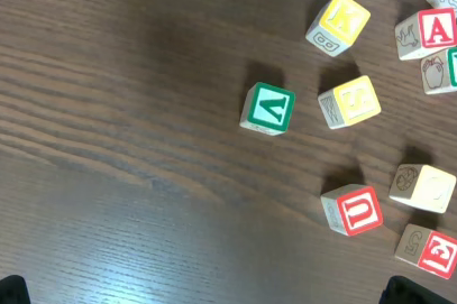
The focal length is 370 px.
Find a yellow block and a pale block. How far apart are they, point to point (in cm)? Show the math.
Yellow block: at (346, 17), depth: about 26.6 cm
Pale block: at (422, 185), depth: about 27.3 cm
Offset across the image: about 13.8 cm
Depth offset = 27.3 - 26.6 = 0.7 cm
Total distance = sqrt(offset across the image^2 + depth offset^2) = sqrt(13.8^2 + 0.7^2) = 13.8 cm
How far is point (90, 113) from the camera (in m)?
0.284
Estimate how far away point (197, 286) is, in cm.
29.2
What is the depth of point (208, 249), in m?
0.292
